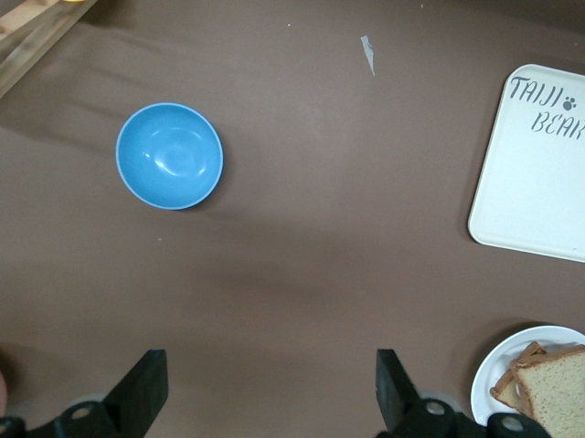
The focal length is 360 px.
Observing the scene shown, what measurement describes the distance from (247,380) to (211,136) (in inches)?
14.93

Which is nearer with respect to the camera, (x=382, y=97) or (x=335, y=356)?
(x=382, y=97)

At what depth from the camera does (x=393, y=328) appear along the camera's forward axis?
561 mm

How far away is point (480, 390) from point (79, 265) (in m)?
0.66

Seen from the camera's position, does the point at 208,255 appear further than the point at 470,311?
No

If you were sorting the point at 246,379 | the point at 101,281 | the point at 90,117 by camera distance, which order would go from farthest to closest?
the point at 246,379, the point at 101,281, the point at 90,117

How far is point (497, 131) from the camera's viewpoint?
1.686 feet

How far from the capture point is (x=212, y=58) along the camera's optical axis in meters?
0.48

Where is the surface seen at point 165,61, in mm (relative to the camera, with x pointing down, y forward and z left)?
(-219, 476, 176)

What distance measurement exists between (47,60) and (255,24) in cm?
28.1

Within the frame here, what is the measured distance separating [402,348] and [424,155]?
305 mm

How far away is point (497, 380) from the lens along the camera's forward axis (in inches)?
22.89

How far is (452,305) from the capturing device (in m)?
0.56

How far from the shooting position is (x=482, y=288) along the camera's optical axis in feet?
1.83

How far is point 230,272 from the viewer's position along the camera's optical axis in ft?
1.74

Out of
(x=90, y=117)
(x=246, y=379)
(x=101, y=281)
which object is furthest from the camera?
(x=246, y=379)

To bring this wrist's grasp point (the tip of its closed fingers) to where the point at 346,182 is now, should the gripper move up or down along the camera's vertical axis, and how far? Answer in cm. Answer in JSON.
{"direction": "up", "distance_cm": 12.1}

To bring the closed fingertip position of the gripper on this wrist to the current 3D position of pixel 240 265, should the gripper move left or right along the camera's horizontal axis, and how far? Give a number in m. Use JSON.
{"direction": "left", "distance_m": 0.071}

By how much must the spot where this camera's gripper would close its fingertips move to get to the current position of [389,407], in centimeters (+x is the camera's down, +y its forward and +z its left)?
(0.4, -3.8, -4.4)

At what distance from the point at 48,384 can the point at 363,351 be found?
49.6cm

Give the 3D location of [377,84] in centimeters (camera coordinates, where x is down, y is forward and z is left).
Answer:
(-19.5, 49.6, -11.6)

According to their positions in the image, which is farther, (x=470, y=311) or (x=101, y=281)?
(x=470, y=311)

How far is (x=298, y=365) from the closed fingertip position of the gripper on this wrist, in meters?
0.43

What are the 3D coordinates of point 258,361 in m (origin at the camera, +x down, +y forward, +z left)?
(0.220, 0.558, 0.059)

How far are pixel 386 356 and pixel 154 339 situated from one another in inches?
19.44

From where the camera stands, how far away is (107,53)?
0.47m

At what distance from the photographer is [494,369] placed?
57.5 centimetres
